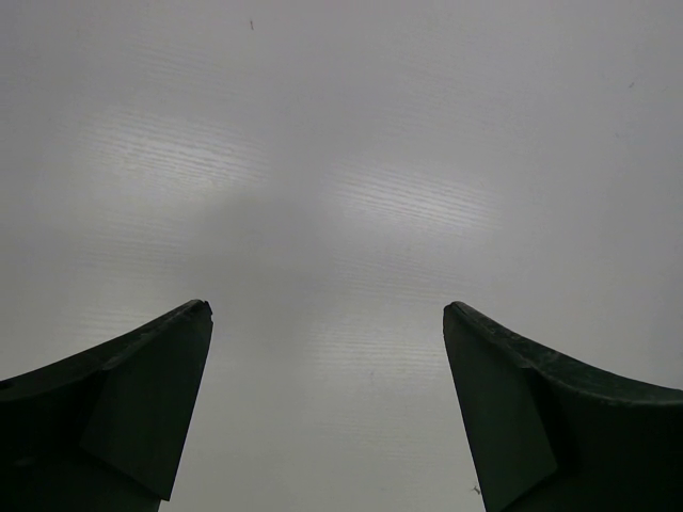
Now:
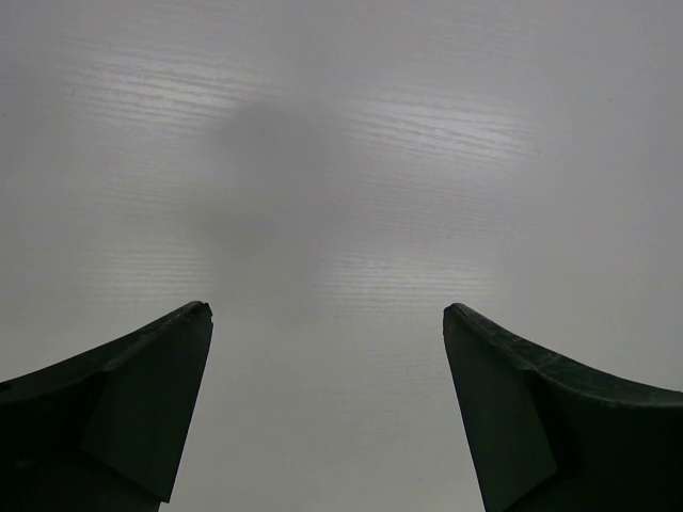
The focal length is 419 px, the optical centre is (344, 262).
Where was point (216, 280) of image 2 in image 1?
[205, 271]
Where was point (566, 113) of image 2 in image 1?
[502, 154]
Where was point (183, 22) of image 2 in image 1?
[200, 62]
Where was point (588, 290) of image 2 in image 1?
[531, 307]
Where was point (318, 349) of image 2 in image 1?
[291, 344]
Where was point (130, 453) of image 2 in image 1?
on the gripper
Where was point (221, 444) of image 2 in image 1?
[194, 434]
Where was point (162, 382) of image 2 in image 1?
on the gripper
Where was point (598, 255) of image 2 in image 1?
[537, 276]
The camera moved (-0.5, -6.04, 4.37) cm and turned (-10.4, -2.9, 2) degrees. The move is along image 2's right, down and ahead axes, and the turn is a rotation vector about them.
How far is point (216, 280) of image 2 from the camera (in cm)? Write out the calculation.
In image 1: (205, 271)
Lens distortion: small
With the camera's turn undone = (205, 271) rotated by (10.4, 2.9, -2) degrees = (226, 199)
Shift in y = 199 - 280 = -81 px
Pixels from centre = 199 - 262 = -63 px
Depth = (focal length * move down - pixels from centre * move ahead) / shift = (419 * (-6.04) - (-63) * 4.37) / (-81) = (-2530.76 - (-275.31)) / (-81) = -2255.45 / (-81) = 27.8 cm
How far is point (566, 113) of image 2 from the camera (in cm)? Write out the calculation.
In image 1: (502, 154)
Lens distortion: small
With the camera's turn undone = (502, 154) rotated by (10.4, 2.9, -2) degrees = (533, 58)
Shift in y = 58 - 113 = -55 px
Pixels from centre = 58 - 262 = -204 px
Depth = (focal length * move down - pixels from centre * move ahead) / shift = (419 * (-6.04) - (-204) * 4.37) / (-55) = (-2530.76 - (-891.48)) / (-55) = -1639.28 / (-55) = 29.8 cm
